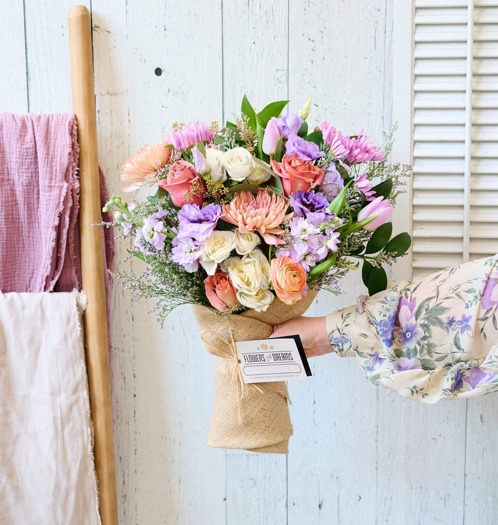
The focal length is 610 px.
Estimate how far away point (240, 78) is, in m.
0.922
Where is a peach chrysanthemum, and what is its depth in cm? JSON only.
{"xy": [258, 214], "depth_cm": 68.0}
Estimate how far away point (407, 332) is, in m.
0.759
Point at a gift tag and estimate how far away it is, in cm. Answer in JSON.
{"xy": [272, 360], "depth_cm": 76.9}
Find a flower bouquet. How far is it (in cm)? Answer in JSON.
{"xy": [256, 238], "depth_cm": 69.1}
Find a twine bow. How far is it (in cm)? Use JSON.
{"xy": [234, 360], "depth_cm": 78.3}
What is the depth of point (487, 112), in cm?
89.8
